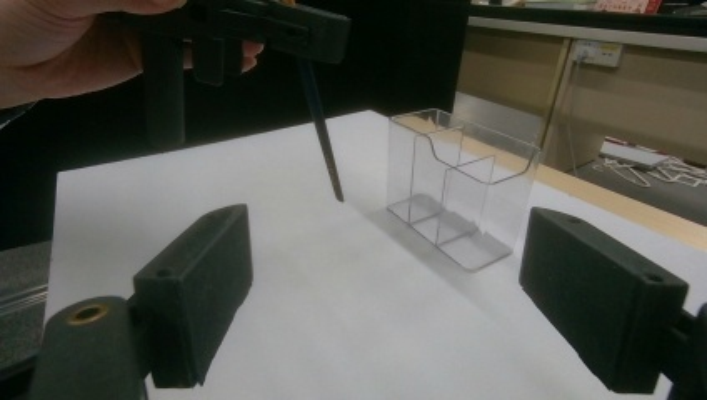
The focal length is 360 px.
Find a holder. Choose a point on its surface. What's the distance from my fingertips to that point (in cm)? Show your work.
Where the fingertips would meet: at (381, 221), depth: about 11.2 cm
Holder: at (462, 167), depth: about 30.2 cm
Ahead = object depth - fingertip depth = 30.2 - 11.2 = 19.0 cm
Right of the fingertips: about 8.2 cm
Down from the fingertips: about -3.3 cm
Straight-line distance = sqrt(ahead^2 + right^2 + down^2) = sqrt(19.0^2 + 8.2^2 + (-3.3)^2) = 21.0 cm
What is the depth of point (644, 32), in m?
1.276
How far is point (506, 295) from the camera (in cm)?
28.5
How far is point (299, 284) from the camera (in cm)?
29.8
